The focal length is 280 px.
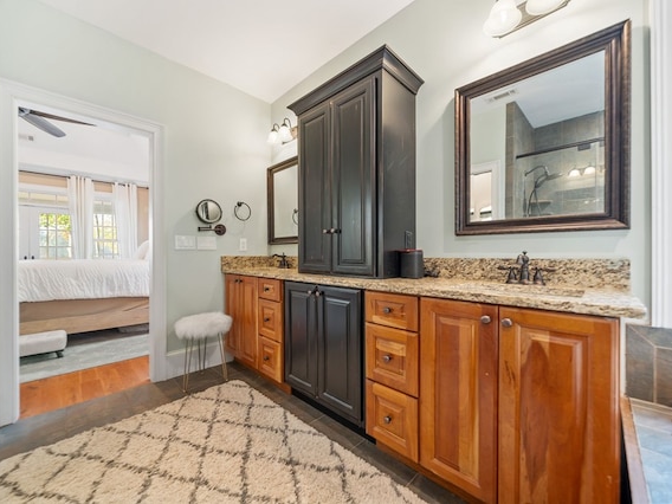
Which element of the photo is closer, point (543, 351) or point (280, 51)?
point (543, 351)

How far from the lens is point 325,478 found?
4.19 ft

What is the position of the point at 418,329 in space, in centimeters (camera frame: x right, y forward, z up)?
(37, 126, -35)

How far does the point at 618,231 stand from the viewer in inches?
49.0

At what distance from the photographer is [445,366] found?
1173 millimetres

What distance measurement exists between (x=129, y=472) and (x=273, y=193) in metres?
2.44

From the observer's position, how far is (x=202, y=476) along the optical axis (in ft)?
4.20

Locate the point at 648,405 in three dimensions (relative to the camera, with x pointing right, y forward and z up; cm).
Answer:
(121, 110, -59)

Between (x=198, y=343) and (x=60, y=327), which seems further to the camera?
(x=60, y=327)

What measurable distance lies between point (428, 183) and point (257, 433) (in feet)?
6.10

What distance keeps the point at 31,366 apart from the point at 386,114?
3.74 meters

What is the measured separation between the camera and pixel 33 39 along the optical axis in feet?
5.96

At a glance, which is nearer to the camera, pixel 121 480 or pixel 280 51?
pixel 121 480

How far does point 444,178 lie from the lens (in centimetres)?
179

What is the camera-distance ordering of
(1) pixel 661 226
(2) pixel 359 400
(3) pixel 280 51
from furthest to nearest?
(3) pixel 280 51 > (2) pixel 359 400 > (1) pixel 661 226

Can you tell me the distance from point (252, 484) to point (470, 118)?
2.23m

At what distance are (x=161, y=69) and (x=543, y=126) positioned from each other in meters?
2.91

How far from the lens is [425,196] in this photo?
1.87 m

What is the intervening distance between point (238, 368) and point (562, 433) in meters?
2.36

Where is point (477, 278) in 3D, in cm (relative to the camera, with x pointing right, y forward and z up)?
(82, 163, -15)

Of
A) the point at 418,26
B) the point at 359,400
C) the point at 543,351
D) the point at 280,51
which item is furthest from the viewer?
the point at 280,51

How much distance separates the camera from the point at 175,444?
1491mm

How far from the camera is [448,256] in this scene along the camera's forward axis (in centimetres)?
176
